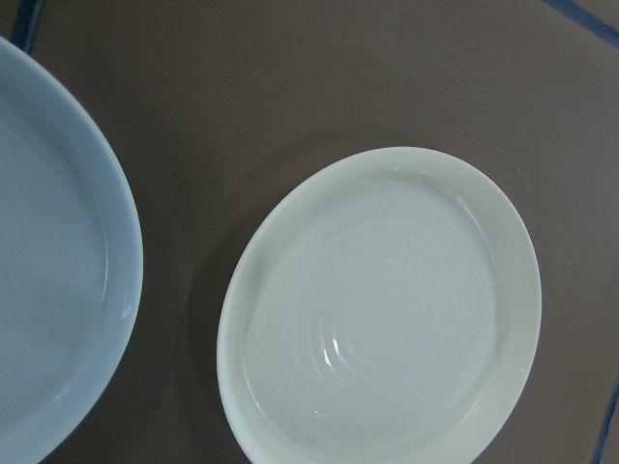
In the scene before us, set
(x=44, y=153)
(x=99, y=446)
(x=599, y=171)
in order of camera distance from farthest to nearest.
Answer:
(x=599, y=171), (x=99, y=446), (x=44, y=153)

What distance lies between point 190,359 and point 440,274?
137 millimetres

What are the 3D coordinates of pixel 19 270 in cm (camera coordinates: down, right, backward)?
(1.1, -10.9, -17.2)

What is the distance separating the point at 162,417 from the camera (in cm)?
20.5

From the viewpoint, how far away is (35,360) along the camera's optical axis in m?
0.175

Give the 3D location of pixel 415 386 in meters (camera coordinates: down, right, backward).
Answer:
(0.080, 0.058, -0.250)

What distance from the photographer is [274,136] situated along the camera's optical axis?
212 mm

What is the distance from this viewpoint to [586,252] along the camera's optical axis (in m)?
0.303

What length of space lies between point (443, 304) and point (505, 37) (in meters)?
0.156

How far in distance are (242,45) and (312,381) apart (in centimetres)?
16.2

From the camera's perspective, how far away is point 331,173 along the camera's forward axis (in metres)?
0.212

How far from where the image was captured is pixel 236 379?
210mm

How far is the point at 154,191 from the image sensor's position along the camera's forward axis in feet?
0.640

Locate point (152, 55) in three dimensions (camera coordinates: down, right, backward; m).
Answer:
(-0.077, -0.065, -0.188)

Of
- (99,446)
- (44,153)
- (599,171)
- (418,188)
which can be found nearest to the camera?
(44,153)

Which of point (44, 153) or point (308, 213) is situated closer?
point (44, 153)

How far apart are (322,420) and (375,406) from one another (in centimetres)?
3.1

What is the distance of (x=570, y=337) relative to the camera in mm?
306

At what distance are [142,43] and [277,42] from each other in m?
0.059

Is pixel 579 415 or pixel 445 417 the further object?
pixel 579 415

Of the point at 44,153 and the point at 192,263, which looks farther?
the point at 192,263

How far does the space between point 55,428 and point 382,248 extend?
0.161 m

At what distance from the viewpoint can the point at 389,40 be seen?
9.08 inches
